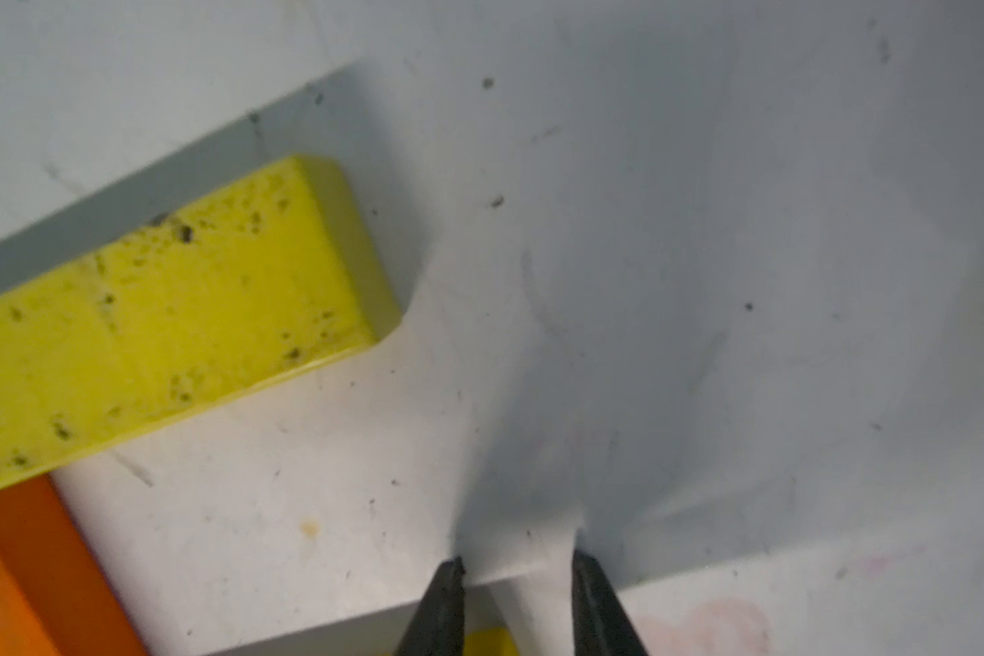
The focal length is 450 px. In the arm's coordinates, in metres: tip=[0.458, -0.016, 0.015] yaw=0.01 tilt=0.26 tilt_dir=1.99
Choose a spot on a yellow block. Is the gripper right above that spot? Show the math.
Yellow block: pixel (242, 291)
Where the gripper would land: (509, 574)
Gap right in the image ~ -0.041 m
Gap up in the image ~ 0.059 m
Image right, in the arm's axes = (cos(yaw), sin(yaw)) = (cos(0.01), sin(0.01)) = (1.000, 0.010)
Image up, in the arm's axes = (-sin(yaw), cos(yaw)) = (-0.010, 1.000)
Move = gap right * image right + gap up * image up = -0.041 * (1.000, 0.010) + 0.059 * (-0.010, 1.000) = (-0.042, 0.059) m
New position = tip + move = (0.458, -0.016) + (-0.042, 0.059) = (0.416, 0.043) m
Distance to move = sqrt((-0.042)**2 + 0.059**2) = 0.072 m
Lined up (within 0.02 m)? 0.072 >= 0.02, so no
